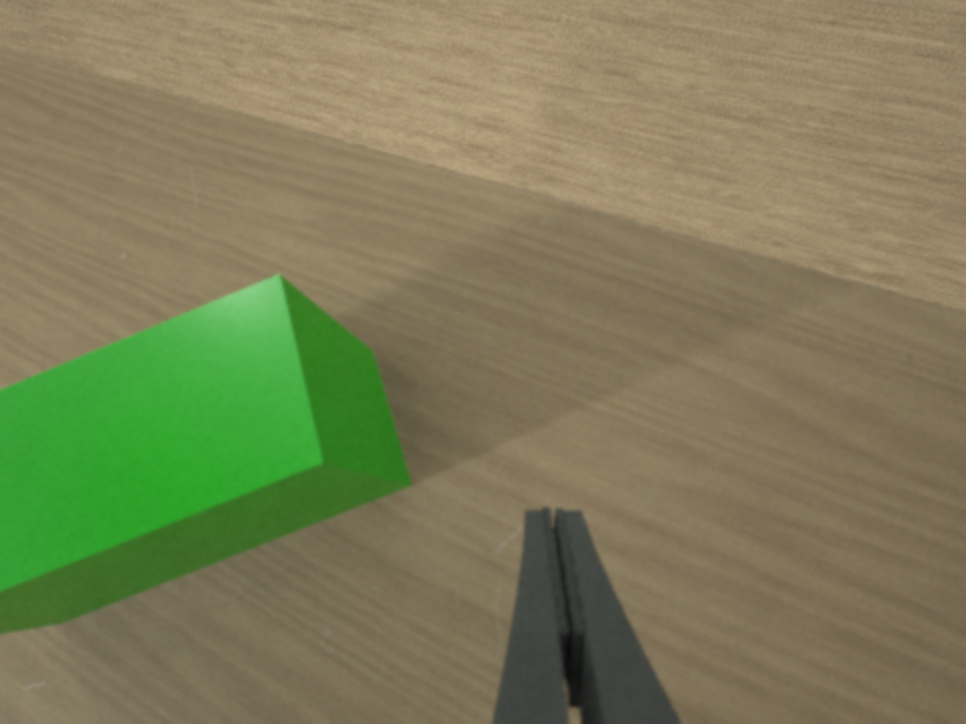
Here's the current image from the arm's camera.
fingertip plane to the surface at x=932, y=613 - 1.1 inches
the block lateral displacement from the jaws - 3.3 inches to the left
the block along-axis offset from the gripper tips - 0.9 inches
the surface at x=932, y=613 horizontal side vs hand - Right
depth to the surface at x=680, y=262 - 7.2 inches
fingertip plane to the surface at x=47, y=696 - 1.6 inches
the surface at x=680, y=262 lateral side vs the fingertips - Right
